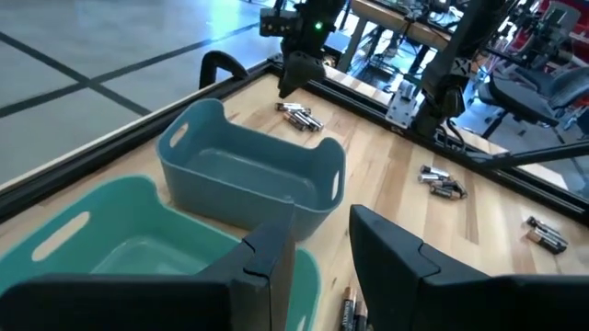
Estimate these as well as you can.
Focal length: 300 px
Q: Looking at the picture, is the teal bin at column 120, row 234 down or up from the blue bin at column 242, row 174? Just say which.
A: Down
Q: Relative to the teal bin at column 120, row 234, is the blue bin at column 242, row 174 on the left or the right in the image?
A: Right
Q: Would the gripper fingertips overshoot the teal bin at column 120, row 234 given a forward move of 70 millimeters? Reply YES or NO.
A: NO
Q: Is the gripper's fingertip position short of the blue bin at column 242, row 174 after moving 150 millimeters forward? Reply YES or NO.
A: YES
